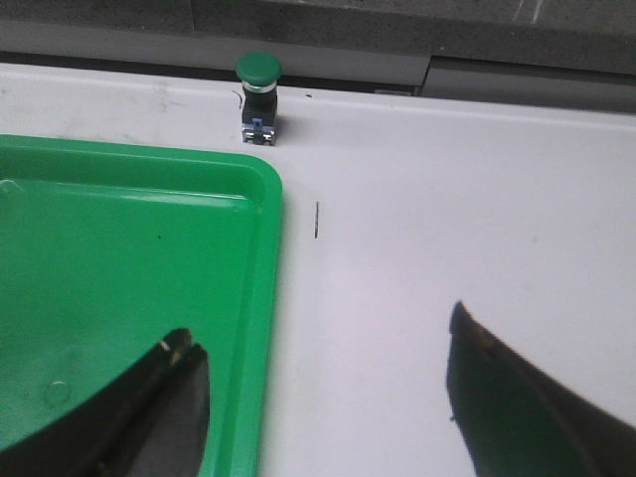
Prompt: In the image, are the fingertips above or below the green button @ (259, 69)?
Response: Below

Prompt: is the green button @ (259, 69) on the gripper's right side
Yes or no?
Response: No

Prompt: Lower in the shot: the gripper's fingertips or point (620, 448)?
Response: Point (620, 448)

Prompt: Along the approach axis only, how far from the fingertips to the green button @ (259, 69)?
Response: 32.4 centimetres

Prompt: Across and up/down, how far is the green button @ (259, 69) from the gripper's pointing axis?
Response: 5.1 centimetres left, then 5.1 centimetres up

